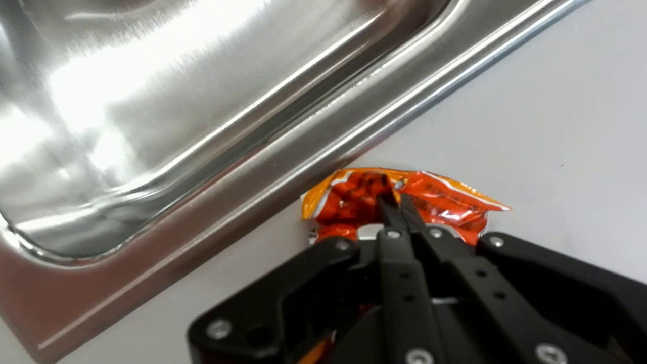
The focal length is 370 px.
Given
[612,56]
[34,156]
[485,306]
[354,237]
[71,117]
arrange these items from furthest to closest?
[71,117] → [34,156] → [612,56] → [354,237] → [485,306]

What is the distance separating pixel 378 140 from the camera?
198 millimetres

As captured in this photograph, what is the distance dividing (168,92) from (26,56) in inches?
4.71

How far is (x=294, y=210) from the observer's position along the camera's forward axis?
0.208 metres

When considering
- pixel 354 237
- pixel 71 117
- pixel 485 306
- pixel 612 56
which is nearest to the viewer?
pixel 485 306

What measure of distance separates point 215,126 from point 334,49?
0.112 metres

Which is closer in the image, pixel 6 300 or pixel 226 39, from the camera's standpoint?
pixel 6 300

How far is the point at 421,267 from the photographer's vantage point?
10.2cm

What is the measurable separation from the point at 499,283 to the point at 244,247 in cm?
14.9

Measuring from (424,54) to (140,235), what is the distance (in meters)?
0.184

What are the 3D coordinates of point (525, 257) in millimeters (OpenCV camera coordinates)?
(60, 22, 111)

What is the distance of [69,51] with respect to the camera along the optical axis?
0.303m

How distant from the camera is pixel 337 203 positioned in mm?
173

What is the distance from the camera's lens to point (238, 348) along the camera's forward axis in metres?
0.084

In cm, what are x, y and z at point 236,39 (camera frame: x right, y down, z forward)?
(-7.1, -11.4, 29.3)

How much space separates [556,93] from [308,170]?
0.137 m

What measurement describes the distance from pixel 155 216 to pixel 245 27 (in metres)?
0.167

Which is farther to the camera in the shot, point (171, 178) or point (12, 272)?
point (171, 178)

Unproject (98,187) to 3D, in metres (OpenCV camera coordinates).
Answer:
(-0.179, 0.004, 0.291)

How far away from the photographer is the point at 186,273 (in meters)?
0.215

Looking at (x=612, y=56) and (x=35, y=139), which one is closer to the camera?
(x=612, y=56)

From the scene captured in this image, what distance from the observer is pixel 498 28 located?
7.43 inches

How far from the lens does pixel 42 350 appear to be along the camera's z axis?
21.6 centimetres
